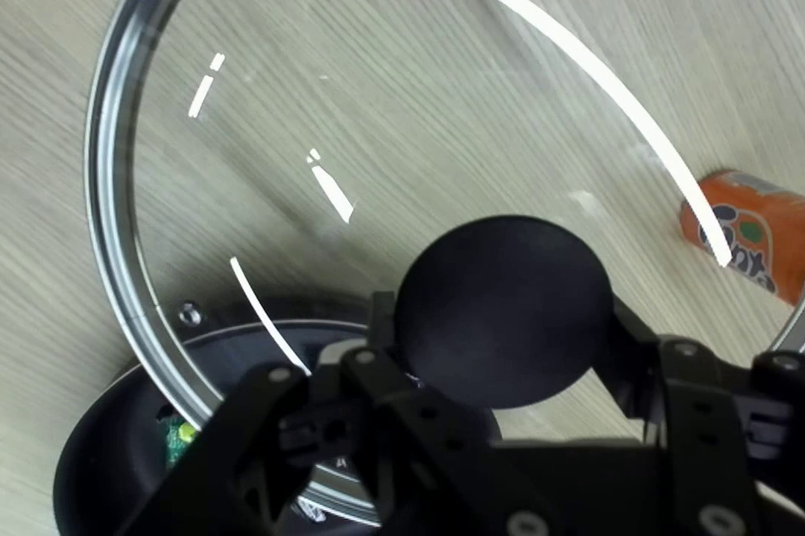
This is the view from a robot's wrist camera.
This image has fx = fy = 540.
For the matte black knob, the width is 6 cm.
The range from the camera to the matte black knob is 14 cm.
